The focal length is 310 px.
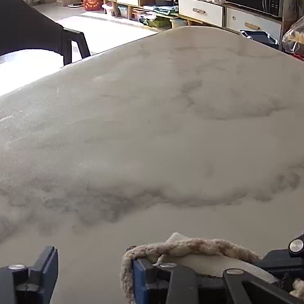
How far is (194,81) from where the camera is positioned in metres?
0.351

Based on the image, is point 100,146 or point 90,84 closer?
point 100,146

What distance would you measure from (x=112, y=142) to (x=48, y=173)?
6.2 centimetres

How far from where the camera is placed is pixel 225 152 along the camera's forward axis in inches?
10.07

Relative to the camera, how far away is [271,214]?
0.205 metres

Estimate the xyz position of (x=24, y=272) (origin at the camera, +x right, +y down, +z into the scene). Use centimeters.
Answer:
(-4.7, 4.5, 10.1)

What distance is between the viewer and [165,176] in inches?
9.17

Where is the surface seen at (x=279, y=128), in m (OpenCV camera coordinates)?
(0.127, -0.025, 0.284)

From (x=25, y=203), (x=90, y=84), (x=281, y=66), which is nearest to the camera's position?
(x=25, y=203)

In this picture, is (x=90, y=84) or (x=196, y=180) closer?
(x=196, y=180)

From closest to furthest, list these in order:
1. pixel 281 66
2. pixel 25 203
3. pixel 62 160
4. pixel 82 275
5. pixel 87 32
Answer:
pixel 82 275, pixel 25 203, pixel 62 160, pixel 281 66, pixel 87 32

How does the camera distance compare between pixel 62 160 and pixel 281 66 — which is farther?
pixel 281 66

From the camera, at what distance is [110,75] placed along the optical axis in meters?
0.365

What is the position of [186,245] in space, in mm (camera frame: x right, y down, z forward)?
(16, 42, 133)

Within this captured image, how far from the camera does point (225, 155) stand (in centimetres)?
25.2

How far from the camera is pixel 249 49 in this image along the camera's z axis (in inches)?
17.23

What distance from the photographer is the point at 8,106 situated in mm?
318

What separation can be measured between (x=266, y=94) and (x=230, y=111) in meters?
0.065

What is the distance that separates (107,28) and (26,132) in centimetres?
288.9

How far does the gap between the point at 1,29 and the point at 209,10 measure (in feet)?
5.933

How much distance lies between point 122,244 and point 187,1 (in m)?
2.530

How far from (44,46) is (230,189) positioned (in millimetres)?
908

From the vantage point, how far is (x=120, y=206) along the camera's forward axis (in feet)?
0.692
